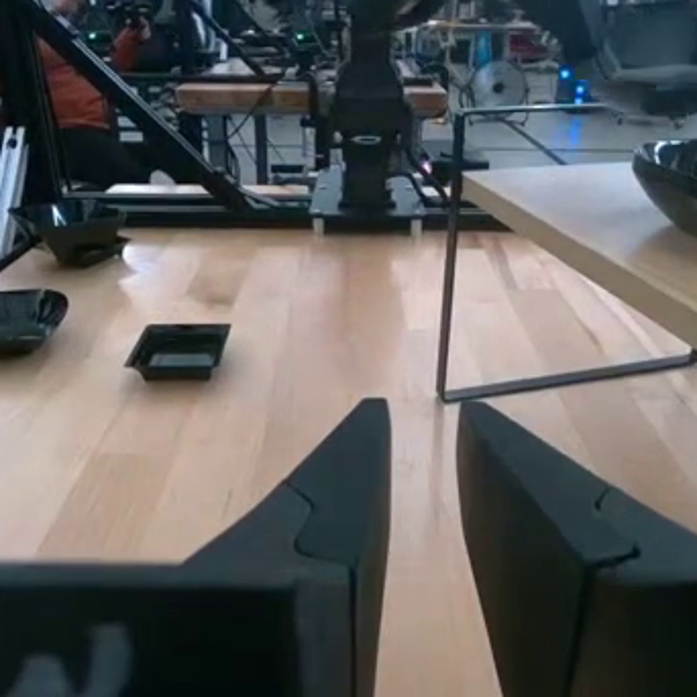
### How far apart are the fingertips and the small black plate near (180, 349)?
About 17 inches

